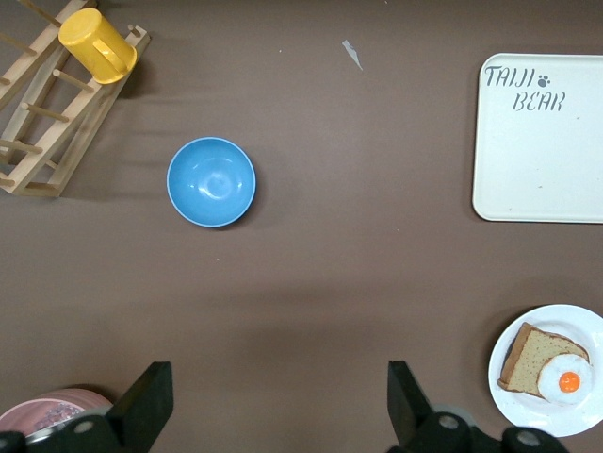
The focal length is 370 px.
Q1. distance from the surface at (457, 42) to the surface at (241, 356)?
A: 24.5 inches
B: 40.3 inches
A1. A

Q2. i need the depth for the surface at (140, 416)
A: 7.8 inches
B: 2.9 inches
C: 4.8 inches
A2. C

Q3. I need the actual distance from the surface at (140, 416) to the surface at (571, 334), not the on-screen one.
A: 53.9 inches
B: 27.4 inches
A3. B

Q4. What's the distance from my viewpoint to the surface at (78, 180)?
A: 68.0 inches
B: 40.1 inches
C: 13.9 inches
D: 23.6 inches
A4. D

Q5. How far away does the surface at (30, 259) sit from the point where this was shot?
A: 14.1 inches
B: 24.0 inches
C: 41.0 inches
D: 8.3 inches
A5. B

Q6. Estimate, in the real 3D scene, the distance from the surface at (218, 385) to the surface at (78, 180).
A: 32.0 inches
B: 16.3 inches
A6. B

Q7. Compute the depth of the surface at (218, 385) in camera coordinates.
A: 24.5 inches
B: 49.6 inches
A7. A

Q8. Depth reading at the surface at (571, 334)?
A: 23.5 inches
B: 48.3 inches
A8. A

